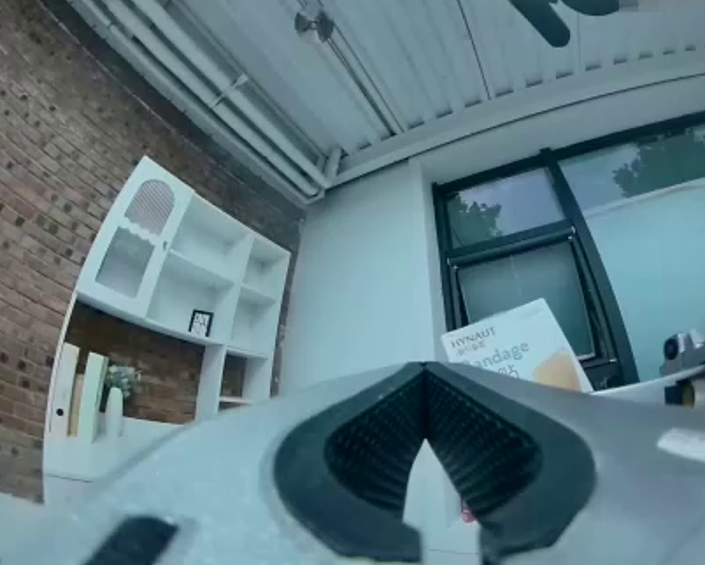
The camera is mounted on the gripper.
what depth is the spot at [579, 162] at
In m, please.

~1.310m

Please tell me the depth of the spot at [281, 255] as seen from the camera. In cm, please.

~176.1cm

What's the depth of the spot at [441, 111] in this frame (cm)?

~164.8cm

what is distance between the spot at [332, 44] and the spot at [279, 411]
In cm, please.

~196.4cm

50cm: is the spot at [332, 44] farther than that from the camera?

yes

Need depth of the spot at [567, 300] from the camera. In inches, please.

~49.7in

